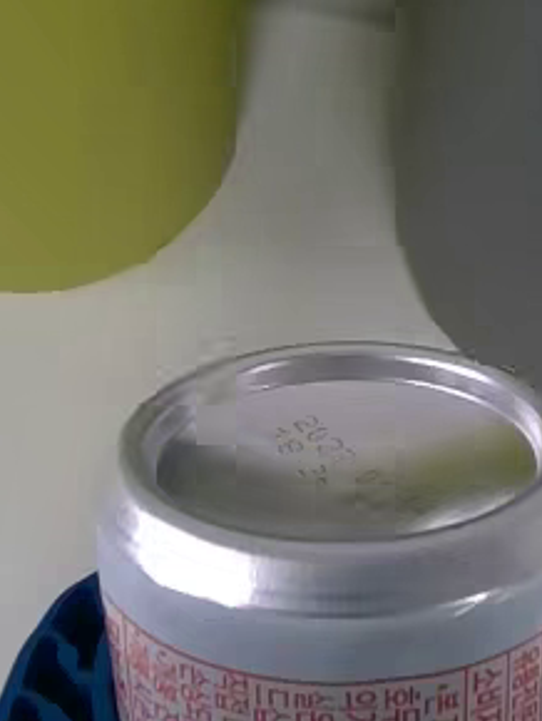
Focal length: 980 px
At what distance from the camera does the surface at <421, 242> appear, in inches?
Around 13.5 in.
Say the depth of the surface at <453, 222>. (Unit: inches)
Roughly 11.7 in.
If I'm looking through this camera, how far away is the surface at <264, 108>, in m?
0.411 m from the camera.
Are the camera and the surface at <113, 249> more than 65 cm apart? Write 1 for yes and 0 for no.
0
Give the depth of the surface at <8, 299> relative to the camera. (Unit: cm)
Somewhere near 37.1 cm.
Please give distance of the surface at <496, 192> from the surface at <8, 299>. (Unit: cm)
19.4 cm
